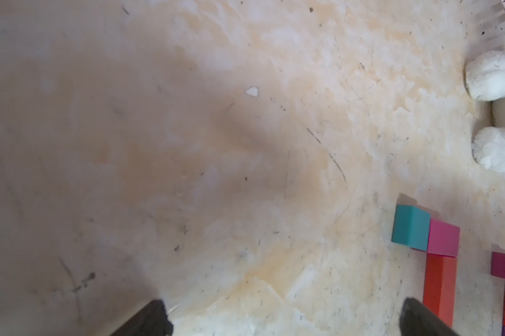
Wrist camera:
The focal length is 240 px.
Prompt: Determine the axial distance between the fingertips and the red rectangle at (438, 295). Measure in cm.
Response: Approx. 8.7 cm

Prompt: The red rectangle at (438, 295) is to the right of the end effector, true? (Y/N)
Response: Y

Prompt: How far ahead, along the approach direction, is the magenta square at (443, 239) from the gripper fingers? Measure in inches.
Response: Approx. 4.4 in

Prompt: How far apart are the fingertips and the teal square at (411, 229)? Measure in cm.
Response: Approx. 14.1 cm

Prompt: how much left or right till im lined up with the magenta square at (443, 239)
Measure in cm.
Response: 14.8 cm right

